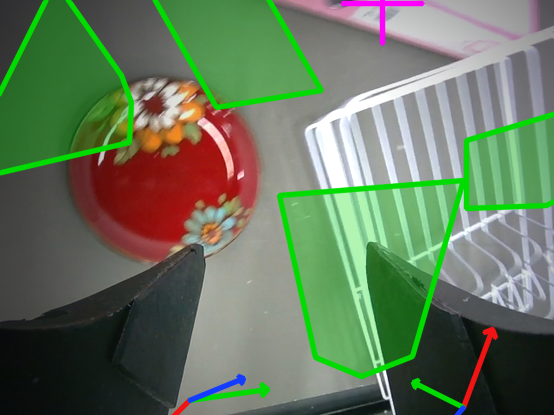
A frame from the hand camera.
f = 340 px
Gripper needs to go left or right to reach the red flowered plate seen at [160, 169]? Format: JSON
{"answer": "left"}
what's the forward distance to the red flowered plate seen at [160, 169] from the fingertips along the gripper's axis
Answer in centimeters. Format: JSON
{"answer_cm": 13.2}
